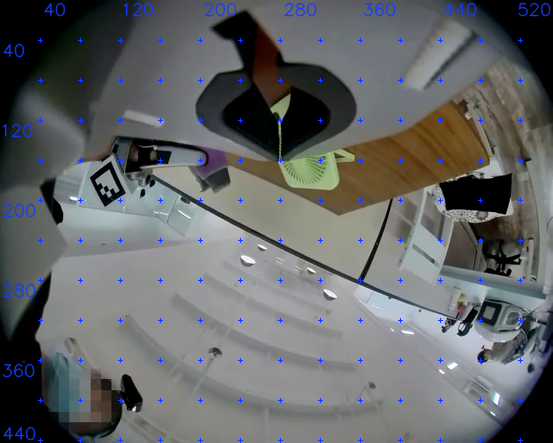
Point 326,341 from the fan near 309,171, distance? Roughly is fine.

5.0 m

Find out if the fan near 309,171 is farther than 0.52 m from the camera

No

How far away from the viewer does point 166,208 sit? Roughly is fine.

3.3 m

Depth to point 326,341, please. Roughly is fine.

3.2 m

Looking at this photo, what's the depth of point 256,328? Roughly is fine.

2.9 m

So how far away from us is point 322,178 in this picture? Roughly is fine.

0.2 m

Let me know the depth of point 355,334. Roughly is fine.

3.1 m

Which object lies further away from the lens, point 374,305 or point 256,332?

Point 374,305

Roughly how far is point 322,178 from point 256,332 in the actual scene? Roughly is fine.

4.0 m

